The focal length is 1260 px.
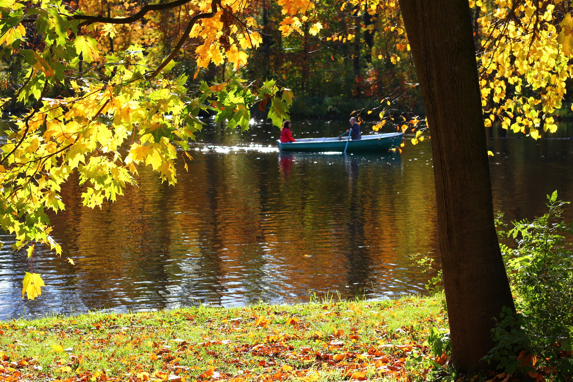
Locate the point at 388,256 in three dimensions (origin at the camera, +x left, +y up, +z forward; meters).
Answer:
(-1.95, -1.25, 24.00)

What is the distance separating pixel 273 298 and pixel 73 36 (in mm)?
10383

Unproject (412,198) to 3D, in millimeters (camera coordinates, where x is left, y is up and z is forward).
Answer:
(-3544, -222, 35594)

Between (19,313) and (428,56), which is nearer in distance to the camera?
(428,56)

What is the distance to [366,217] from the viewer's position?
31062 mm

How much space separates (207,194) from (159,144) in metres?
28.8

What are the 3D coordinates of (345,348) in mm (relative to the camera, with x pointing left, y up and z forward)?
(-535, -1421, 11383)

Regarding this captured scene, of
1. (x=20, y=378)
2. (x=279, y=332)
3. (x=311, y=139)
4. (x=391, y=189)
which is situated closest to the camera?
(x=20, y=378)

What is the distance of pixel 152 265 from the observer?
2291cm

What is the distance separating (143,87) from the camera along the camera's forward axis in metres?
9.37

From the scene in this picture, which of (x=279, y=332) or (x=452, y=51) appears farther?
(x=279, y=332)

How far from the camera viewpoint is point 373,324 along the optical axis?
13336 millimetres

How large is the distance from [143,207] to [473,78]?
2558 cm

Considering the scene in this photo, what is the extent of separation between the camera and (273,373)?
1010cm

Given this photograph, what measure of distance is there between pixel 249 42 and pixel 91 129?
278 centimetres

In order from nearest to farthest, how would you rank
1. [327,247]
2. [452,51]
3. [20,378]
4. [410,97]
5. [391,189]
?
[452,51] → [20,378] → [410,97] → [327,247] → [391,189]

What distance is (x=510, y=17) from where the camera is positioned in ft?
43.4

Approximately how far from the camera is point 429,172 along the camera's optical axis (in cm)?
4547

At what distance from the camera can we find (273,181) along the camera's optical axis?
42.3 meters

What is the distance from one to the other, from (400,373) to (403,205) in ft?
80.5

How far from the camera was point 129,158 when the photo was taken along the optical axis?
9562 millimetres

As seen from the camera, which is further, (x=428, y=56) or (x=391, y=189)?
(x=391, y=189)

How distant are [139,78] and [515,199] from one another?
26.4 meters
